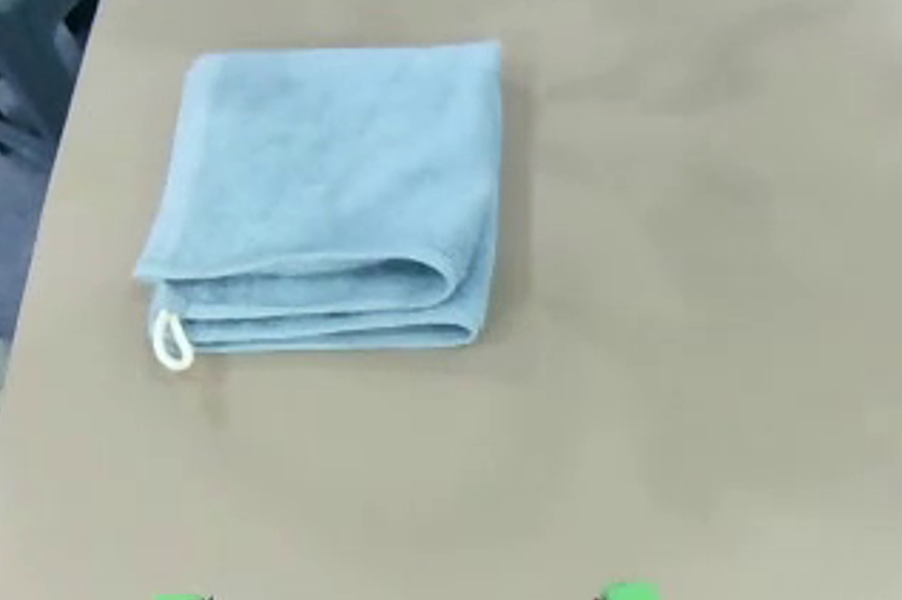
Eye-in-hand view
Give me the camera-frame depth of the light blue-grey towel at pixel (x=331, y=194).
52.9 centimeters
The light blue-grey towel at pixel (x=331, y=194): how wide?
17.7 centimeters
